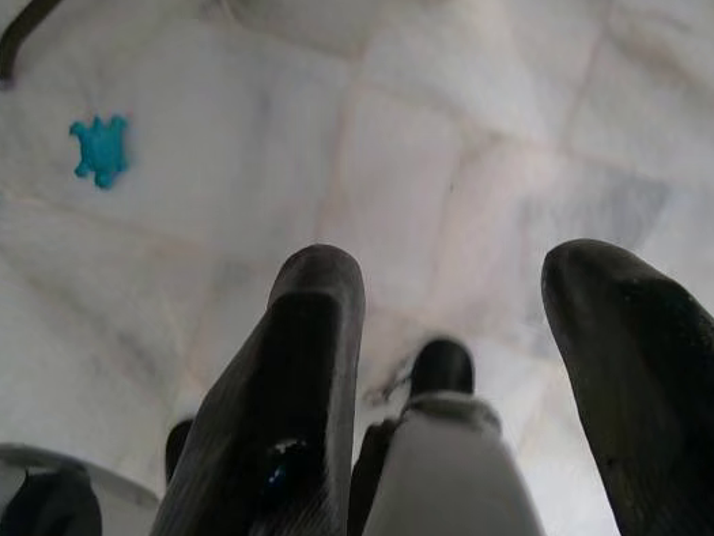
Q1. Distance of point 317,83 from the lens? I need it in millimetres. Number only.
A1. 684

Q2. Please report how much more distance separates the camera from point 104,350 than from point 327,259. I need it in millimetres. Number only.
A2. 580

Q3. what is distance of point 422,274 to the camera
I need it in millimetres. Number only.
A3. 652

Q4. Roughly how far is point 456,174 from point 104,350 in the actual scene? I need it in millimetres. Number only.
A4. 476

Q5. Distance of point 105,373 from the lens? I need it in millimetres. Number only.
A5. 674

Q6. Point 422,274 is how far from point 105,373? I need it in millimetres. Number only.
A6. 399

